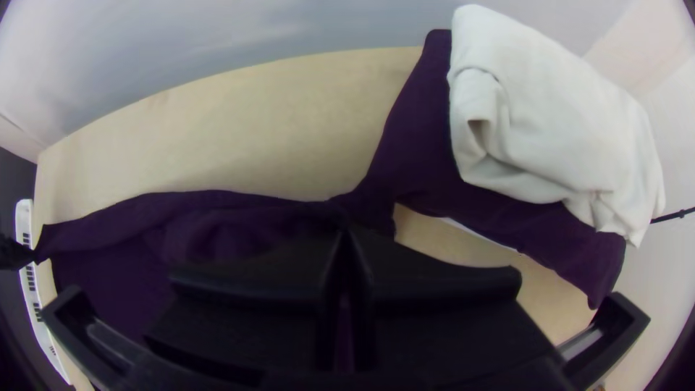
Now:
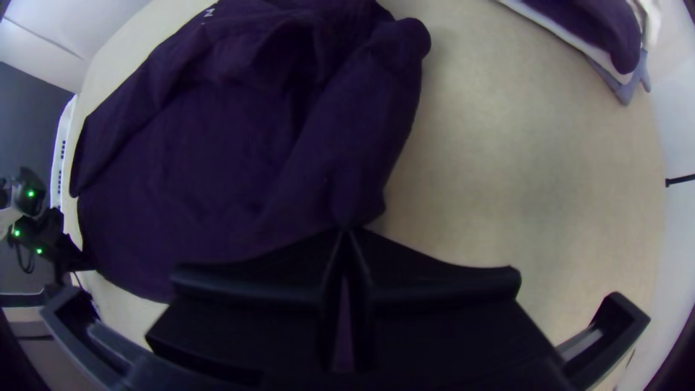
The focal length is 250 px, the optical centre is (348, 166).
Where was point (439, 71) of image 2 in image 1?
hidden
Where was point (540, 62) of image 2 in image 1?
[531, 295]
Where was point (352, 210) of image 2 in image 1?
moved
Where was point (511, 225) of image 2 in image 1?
out of view
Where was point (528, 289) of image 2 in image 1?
out of view
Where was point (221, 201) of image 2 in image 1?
out of view
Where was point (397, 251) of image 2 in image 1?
on the gripper
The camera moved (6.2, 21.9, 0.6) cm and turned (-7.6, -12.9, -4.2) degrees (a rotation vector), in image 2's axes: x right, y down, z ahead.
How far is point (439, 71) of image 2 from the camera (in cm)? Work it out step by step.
Same point in image 1: hidden, so can't triangulate
Estimated depth ≈ 16.9 cm
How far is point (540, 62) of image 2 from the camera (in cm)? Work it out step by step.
Same point in image 1: (531, 295)
Lens distortion: too large to triangulate
Estimated depth ≈ 15.0 cm
